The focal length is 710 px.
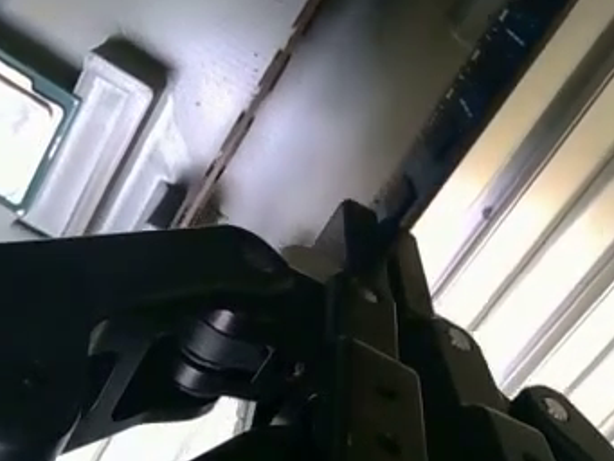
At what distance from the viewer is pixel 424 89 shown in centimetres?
17.6

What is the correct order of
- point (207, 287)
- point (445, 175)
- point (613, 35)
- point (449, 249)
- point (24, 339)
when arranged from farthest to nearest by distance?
point (449, 249) → point (613, 35) → point (445, 175) → point (207, 287) → point (24, 339)

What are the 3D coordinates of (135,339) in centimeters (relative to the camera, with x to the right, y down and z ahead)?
(-2.3, 1.5, 9.7)

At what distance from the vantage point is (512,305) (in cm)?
20.8

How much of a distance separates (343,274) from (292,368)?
20mm

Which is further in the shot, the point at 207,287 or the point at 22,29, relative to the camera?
the point at 22,29

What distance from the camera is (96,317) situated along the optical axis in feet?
0.292

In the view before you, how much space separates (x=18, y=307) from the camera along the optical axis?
0.085 meters

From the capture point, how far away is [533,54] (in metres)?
0.127

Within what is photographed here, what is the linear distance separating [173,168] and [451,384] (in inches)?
4.27

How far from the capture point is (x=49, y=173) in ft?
0.604

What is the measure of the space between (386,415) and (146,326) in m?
0.035

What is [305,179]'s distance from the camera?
18.8cm

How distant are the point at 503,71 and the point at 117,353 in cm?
8.4

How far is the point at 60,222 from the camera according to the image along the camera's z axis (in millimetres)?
190

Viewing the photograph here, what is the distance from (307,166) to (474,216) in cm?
5.0

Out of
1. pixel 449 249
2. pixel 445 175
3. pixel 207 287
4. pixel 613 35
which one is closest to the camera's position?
pixel 207 287

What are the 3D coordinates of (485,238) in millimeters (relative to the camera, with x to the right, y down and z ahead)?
(51, 2, 200)

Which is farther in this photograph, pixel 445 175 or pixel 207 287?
pixel 445 175

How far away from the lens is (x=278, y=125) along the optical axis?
0.183m

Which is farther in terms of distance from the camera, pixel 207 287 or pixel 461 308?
pixel 461 308

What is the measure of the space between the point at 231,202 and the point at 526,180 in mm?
80

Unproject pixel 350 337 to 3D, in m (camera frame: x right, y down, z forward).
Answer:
(0.006, 0.015, 0.100)
